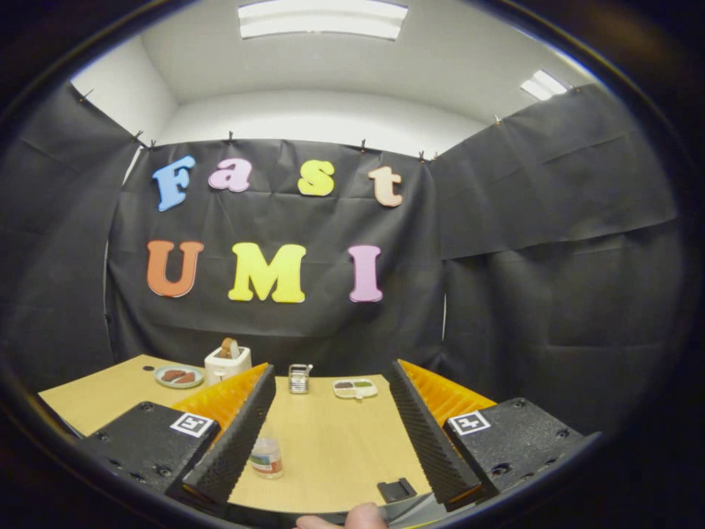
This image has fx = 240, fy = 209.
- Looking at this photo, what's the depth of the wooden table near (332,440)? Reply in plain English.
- Relative to the camera, the wooden table near (332,440) sits at a depth of 17.7 inches.
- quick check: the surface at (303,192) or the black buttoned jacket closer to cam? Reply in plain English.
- I can't see the black buttoned jacket here.
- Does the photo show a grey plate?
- yep
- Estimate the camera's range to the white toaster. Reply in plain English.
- The white toaster lies at roughly 24.4 inches from the camera.
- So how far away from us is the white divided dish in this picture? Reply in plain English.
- Relative to the camera, the white divided dish sits at a depth of 30.0 inches.
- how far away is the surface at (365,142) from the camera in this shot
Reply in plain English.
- From the lens, the surface at (365,142) is about 56.3 inches away.
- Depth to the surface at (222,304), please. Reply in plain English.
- The distance from the camera to the surface at (222,304) is 38.4 inches.
